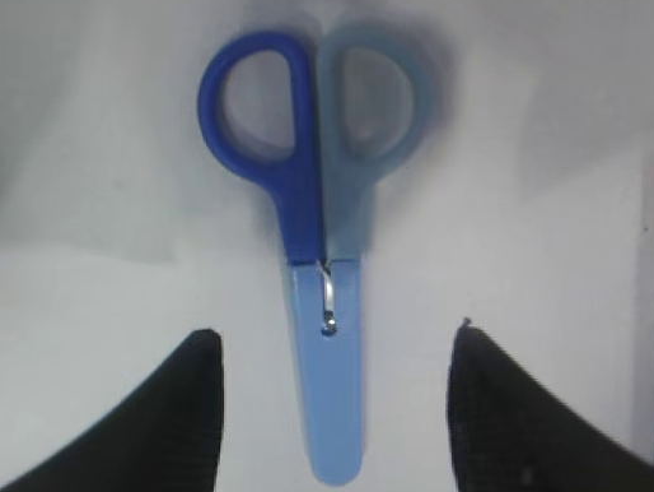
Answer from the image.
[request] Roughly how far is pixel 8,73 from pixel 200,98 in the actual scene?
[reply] 1.7 inches
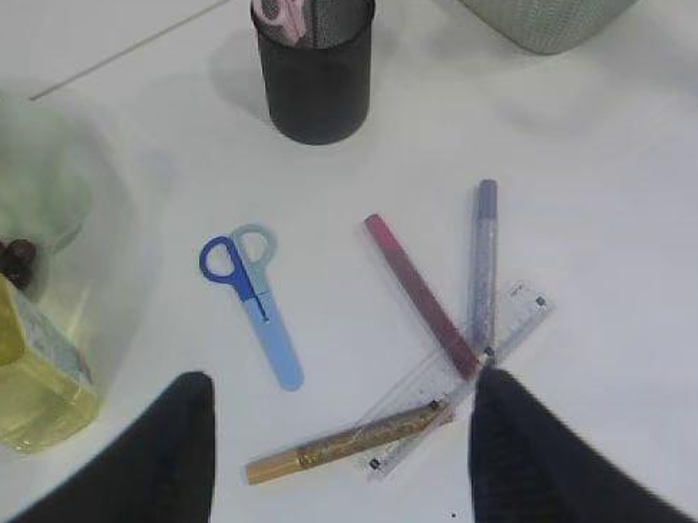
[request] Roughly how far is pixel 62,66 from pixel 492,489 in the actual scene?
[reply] 21.9 inches
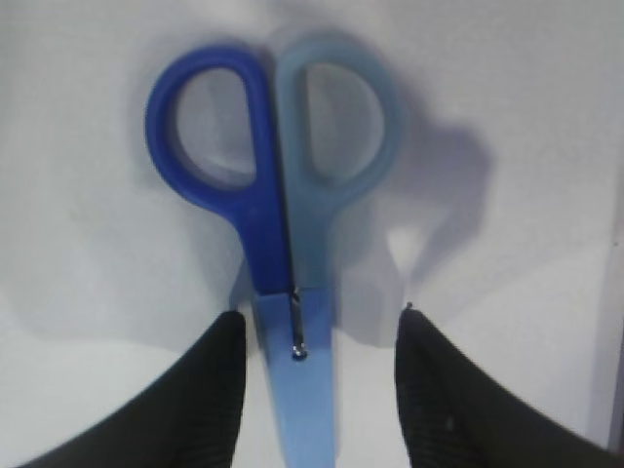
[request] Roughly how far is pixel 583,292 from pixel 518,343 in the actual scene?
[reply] 0.8 inches
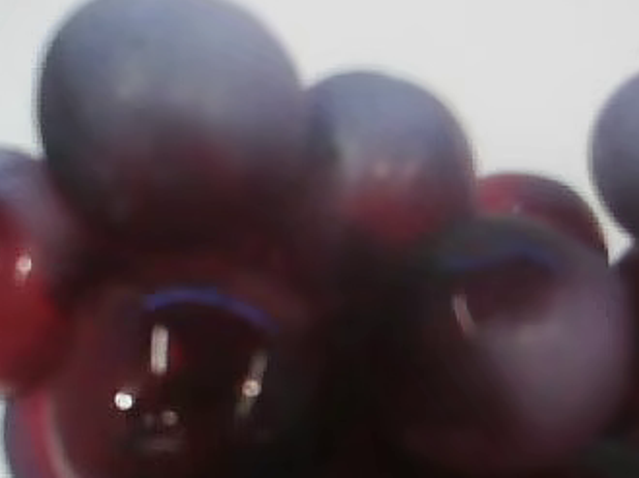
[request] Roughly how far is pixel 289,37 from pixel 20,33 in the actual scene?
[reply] 6.7 inches
